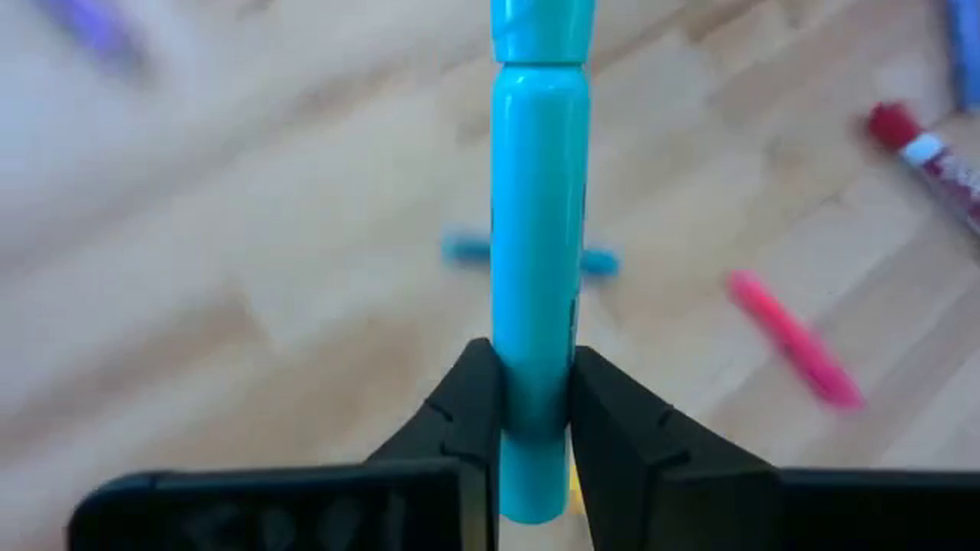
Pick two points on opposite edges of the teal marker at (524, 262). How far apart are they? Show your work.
Physical size ≈ 1.6 cm
Edge pixels: (490, 262), (582, 262)
Size in the image = 582 - 490 = 92 px
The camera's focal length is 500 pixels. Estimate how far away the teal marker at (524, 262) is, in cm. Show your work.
Depth = focal length × physical size / size in the image = 500 × 1.6 / 92 = 8.7 cm
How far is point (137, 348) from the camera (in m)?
0.205
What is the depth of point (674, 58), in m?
0.283
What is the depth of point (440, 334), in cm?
22.5
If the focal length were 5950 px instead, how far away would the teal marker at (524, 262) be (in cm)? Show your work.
Depth = focal length × physical size / size in the image = 5950 × 1.6 / 92 = 103.5 cm
